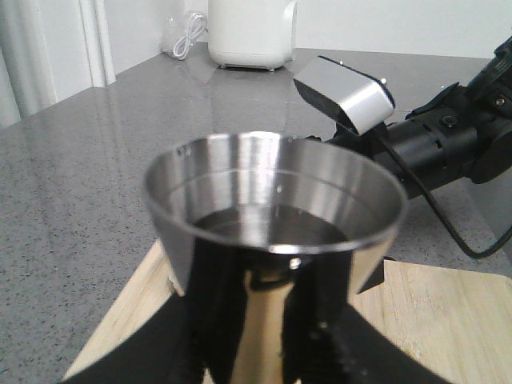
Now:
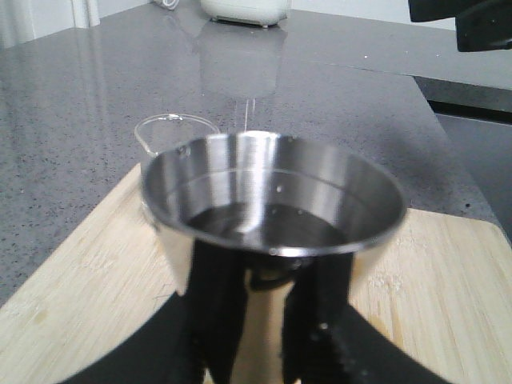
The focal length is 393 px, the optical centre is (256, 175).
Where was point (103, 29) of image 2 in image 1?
[119, 85]
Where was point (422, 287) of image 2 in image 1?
[442, 354]
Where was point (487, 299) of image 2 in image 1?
[505, 362]
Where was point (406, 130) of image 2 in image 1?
hidden
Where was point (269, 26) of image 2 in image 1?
[275, 69]
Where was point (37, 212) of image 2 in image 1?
[71, 290]
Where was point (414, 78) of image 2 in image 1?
hidden
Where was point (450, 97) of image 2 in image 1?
hidden
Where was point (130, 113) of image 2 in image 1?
hidden
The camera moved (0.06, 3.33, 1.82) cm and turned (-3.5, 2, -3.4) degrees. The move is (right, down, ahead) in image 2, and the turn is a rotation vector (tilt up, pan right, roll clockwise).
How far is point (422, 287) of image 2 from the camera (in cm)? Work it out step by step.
Same point in image 1: (442, 354)
Lens distortion: small
With the camera's turn undone = (442, 354) rotated by (3.5, -2, 3.4) degrees = (411, 333)
Parallax in y = 333 − 287 = 46 px
Pixels from centre = 333 − 175 = 158 px
Depth = (focal length × move down − pixels from centre × move ahead) / parallax = (393 × 3.33 − 158 × 1.82) / 46 = (1308.69 − 287.56) / 46 = 1021.13 / 46 = 22.2 cm
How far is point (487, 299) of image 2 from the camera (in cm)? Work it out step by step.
Same point in image 1: (505, 362)
Lens distortion: small
With the camera's turn undone = (505, 362) rotated by (3.5, -2, 3.4) degrees = (470, 343)
Parallax in y = 343 − 299 = 44 px
Pixels from centre = 343 − 175 = 168 px
Depth = (focal length × move down − pixels from centre × move ahead) / parallax = (393 × 3.33 − 168 × 1.82) / 44 = (1308.69 − 305.76) / 44 = 1002.93 / 44 = 22.8 cm
